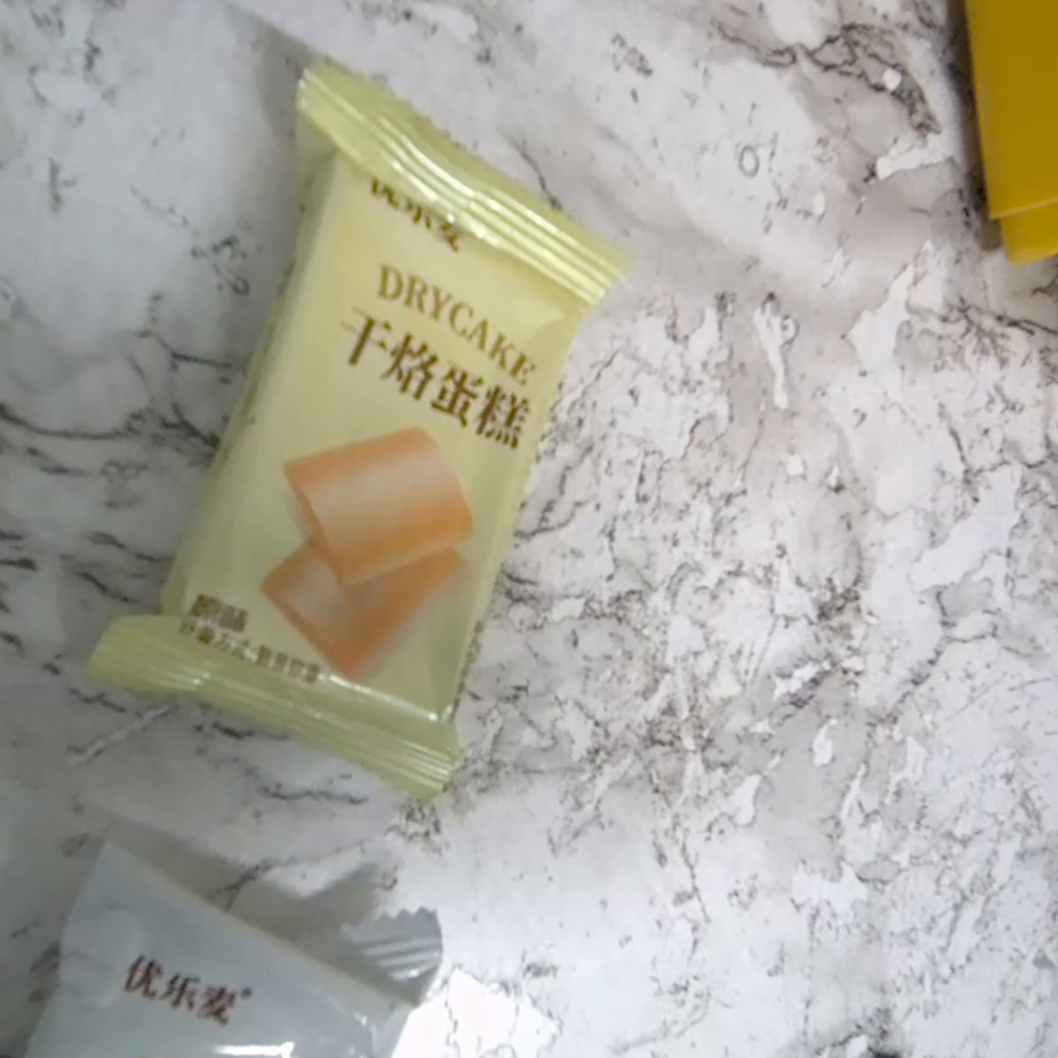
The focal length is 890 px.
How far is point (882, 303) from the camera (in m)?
0.188
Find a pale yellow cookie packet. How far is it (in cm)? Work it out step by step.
Position in the image: (351, 431)
Opposite edges: (267, 727), (473, 157)
Apparent size = sqrt((473 - 267)^2 + (727 - 157)^2) = 606 px
Actual size: about 7.6 cm
Distance = focal length * actual size / apparent size = 890 * 7.6 / 606 = 11.2 cm
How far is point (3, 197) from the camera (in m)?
0.108
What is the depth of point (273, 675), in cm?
11.4
